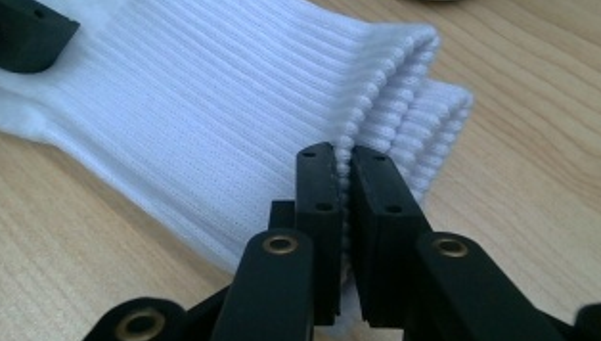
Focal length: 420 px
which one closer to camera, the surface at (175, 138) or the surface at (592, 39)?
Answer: surface at (175, 138)
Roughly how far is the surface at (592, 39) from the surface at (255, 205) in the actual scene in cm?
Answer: 15.4
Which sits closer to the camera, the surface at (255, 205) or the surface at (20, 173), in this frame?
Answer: surface at (255, 205)
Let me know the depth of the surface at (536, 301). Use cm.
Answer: 11.5
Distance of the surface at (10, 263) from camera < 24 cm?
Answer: Yes.
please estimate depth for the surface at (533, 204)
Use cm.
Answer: 12.9
